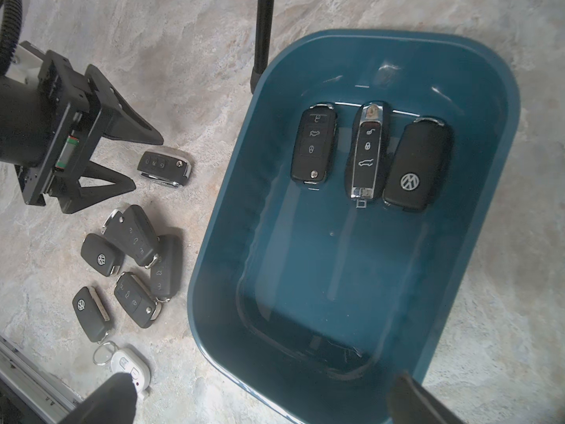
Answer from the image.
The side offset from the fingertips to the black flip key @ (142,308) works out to 13.5 cm to the left.
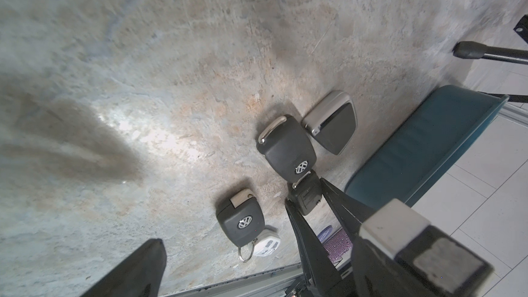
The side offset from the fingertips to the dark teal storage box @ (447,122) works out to 23.9 cm to the right.
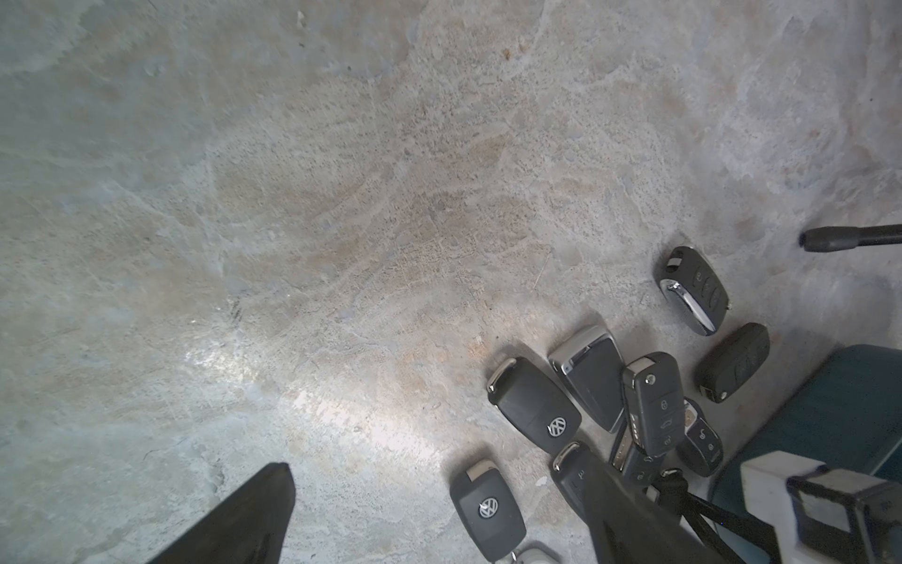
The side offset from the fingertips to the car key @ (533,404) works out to 5.4 cm to the right.
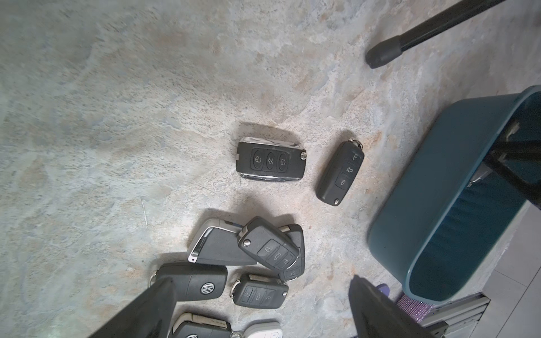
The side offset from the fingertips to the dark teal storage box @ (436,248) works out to 26.8 cm to the right.
